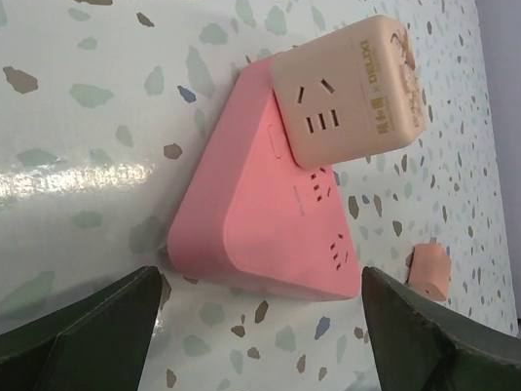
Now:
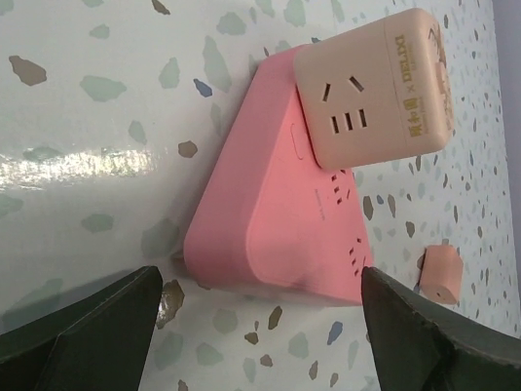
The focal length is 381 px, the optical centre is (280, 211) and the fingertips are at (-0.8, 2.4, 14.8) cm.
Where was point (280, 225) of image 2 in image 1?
[258, 220]
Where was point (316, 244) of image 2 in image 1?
[295, 238]
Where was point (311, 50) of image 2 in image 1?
[285, 56]
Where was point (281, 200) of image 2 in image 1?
[259, 196]
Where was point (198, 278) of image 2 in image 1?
[183, 272]
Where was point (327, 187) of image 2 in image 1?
[306, 185]
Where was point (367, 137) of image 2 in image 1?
[340, 136]
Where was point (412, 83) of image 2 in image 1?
[377, 84]
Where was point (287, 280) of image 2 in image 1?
[268, 272]
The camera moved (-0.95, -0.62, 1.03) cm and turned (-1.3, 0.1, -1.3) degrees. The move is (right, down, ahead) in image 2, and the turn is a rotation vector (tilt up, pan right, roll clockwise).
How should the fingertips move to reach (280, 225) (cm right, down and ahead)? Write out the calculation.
Same point in image 1: (258, 220)
Lens distortion: small
Corrected for the turn = (258, 220) rotated by (1.3, -0.1, 1.3) degrees = (257, 211)
Parallax in x = 257 - 280 = -23 px
Pixels from centre = 257 - 280 = -23 px
Depth = (focal length × move right - pixels from centre × move ahead) / parallax = (381 × (-0.95) - (-23) × 1.03) / (-23) = (-361.95 - (-23.69)) / (-23) = -338.26 / (-23) = 14.7 cm
Right of the camera = (x - centre x) × depth / focal length = (280 - 280) × 14.7 / 381 = 0.0 cm
Down from the camera = (y - centre y) × depth / focal length = (225 - 211) × 14.7 / 381 = 0.5 cm
From the fingertips = (right, down, depth) - fingertips = (0.0, 0.5, 14.7) - (-0.8, 2.4, 14.8) = (0.8, -1.9, -0.1) cm
Between the fingers? maybe
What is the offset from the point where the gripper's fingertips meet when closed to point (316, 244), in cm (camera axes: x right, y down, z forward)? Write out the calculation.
Same point in image 1: (295, 238)
Lens distortion: small
Corrected for the turn = (295, 238) rotated by (1.3, -0.1, 1.3) degrees = (294, 230)
Parallax in x = 294 - 316 = -22 px
Pixels from centre = 294 - 280 = 14 px
Depth = (focal length × move right - pixels from centre × move ahead) / parallax = (381 × (-0.95) - 14 × 1.03) / (-22) = (-361.95 - 14.42) / (-22) = -376.37 / (-22) = 17.1 cm
Right of the camera = (x - centre x) × depth / focal length = (316 - 280) × 17.1 / 381 = 1.6 cm
Down from the camera = (y - centre y) × depth / focal length = (244 - 211) × 17.1 / 381 = 1.5 cm
From the fingertips = (right, down, depth) - fingertips = (1.6, 1.5, 17.1) - (-0.8, 2.4, 14.8) = (2.4, -0.9, 2.3) cm
Between the fingers? no
